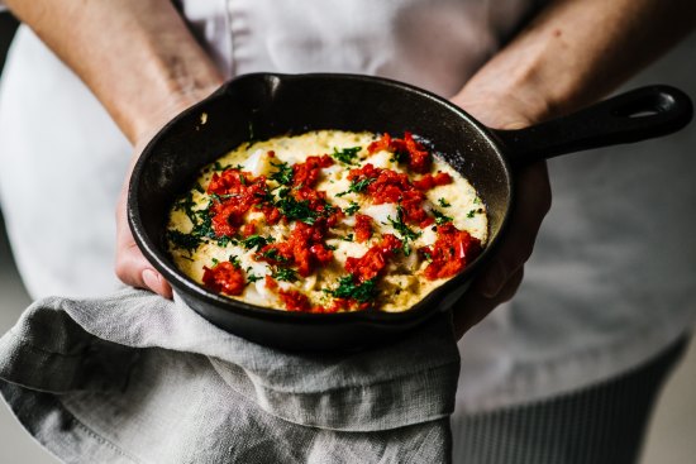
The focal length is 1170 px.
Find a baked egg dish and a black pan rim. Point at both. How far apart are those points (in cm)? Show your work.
Baked egg dish: at (328, 224), depth ~ 54.7 cm
Black pan rim: at (291, 315), depth ~ 46.5 cm
Offset across the image ~ 3.9 cm
Depth offset = 54.7 - 46.5 = 8.2 cm
Straight-line distance = sqrt(offset across the image**2 + depth offset**2) = sqrt(3.9**2 + 8.2**2) = 9.1 cm
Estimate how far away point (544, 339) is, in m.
0.73
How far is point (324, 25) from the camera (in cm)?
64.8
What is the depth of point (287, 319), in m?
0.47
